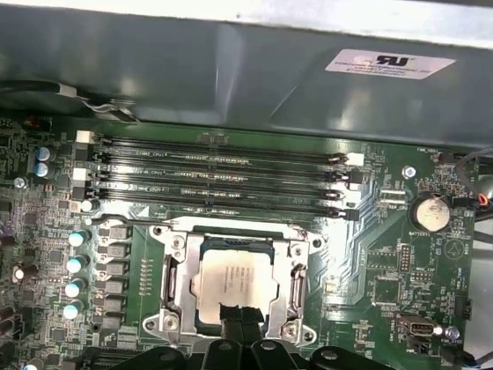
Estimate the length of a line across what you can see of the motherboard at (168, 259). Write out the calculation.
True size ≈ 28.3 cm
Edges: (1, 255), (469, 267)
Apparent size = √((469 - 1)² + (267 - 255)²) = 468 px
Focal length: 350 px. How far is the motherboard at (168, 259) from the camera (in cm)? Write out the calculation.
Distance = focal length × true size / apparent size = 350 × 28.3 / 468 = 21.2 cm
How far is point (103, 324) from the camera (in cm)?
20.0
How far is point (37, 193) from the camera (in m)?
0.206
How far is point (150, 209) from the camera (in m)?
0.207
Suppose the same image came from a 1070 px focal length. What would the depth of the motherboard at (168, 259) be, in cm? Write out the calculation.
Distance = focal length × true size / apparent size = 1070 × 28.3 / 468 = 64.7 cm
